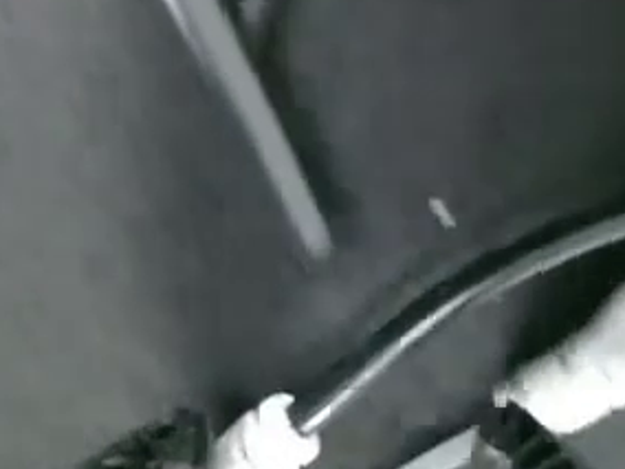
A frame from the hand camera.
Ranking the spot at (128, 106) and the spot at (467, 360) by depth, the farther comes out as the spot at (467, 360).
Ranking the spot at (546, 128) and the spot at (480, 377) by depth, the farther comes out as the spot at (480, 377).
The distance of the spot at (150, 186) from the spot at (546, 128) is about 0.04 m.
The spot at (117, 128) has a depth from the camera of 0.10 m.
Between the spot at (128, 106) and the spot at (621, 188), the distance is 0.06 m.
The spot at (150, 186) has a depth from the camera of 0.11 m.
Along the camera's viewing axis, the spot at (621, 188) is 0.12 m out.
